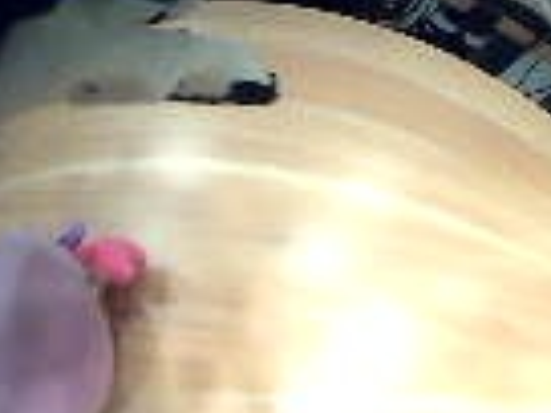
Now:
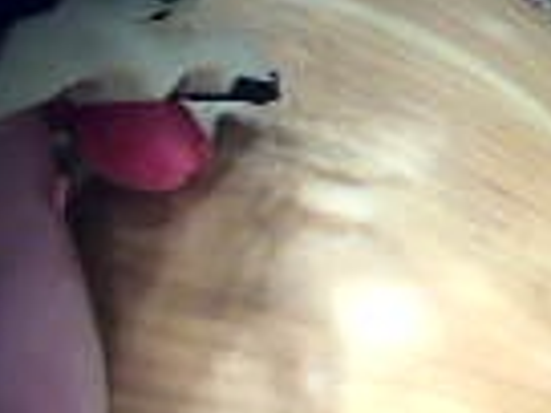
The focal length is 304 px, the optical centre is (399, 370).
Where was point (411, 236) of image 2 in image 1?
[242, 273]
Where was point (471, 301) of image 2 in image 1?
[278, 295]
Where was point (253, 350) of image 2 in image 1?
[182, 329]
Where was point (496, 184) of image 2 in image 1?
[287, 235]
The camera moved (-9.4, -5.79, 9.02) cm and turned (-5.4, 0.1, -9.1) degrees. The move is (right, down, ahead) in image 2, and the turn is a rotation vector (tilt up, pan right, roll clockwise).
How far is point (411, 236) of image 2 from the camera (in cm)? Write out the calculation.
Match in image 1: (242, 273)
Lens distortion: too large to triangulate
Estimated depth ≈ 8.3 cm
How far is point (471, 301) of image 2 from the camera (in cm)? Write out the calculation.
Match in image 1: (278, 295)
Lens distortion: too large to triangulate
Estimated depth ≈ 9.5 cm
